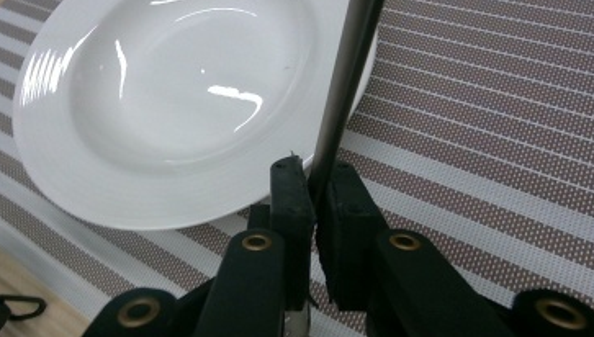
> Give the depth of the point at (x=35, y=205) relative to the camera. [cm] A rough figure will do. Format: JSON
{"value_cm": 21}
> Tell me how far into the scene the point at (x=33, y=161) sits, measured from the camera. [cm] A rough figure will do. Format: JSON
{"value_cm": 18}
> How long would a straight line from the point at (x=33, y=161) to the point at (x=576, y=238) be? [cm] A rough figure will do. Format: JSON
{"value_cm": 26}
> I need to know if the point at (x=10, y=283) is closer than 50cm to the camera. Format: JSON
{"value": true}
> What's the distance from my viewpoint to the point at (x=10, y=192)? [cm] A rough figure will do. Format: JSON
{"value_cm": 22}
